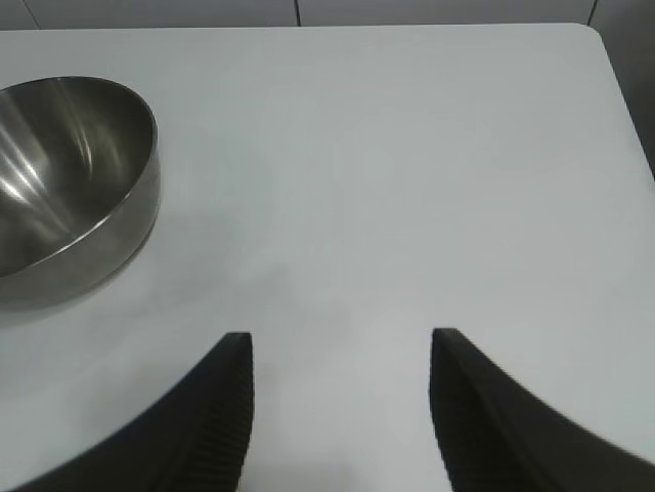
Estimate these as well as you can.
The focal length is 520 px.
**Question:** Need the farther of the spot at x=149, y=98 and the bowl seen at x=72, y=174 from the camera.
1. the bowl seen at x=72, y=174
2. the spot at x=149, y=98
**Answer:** 2.

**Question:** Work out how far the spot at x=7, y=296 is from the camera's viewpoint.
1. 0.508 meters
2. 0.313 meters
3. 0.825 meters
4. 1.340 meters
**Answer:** 2.

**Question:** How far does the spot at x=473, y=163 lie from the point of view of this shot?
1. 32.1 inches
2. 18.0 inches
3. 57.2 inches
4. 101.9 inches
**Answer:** 2.

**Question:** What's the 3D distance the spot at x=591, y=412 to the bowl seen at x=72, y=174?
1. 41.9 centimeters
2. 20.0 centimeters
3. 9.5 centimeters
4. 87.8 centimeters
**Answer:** 1.

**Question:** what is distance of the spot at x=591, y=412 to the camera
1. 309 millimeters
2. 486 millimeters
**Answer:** 1.

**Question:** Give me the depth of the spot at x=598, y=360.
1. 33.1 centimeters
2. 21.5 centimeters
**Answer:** 1.

